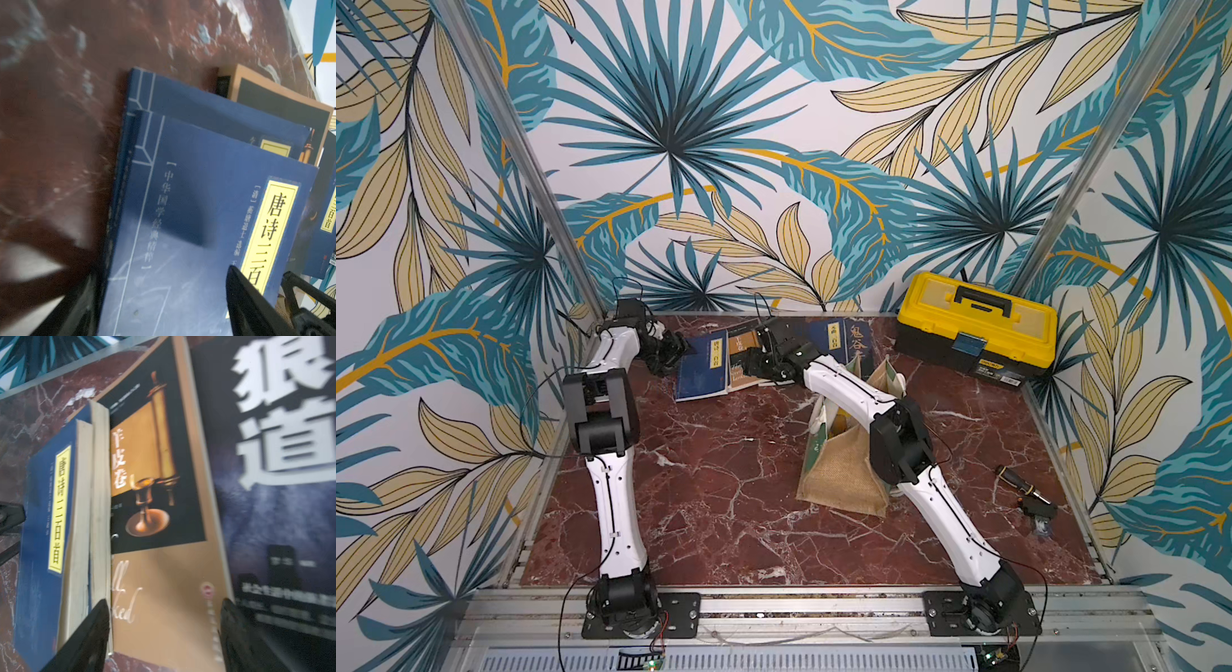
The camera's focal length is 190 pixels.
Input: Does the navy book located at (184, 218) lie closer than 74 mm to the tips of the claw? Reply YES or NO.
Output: YES.
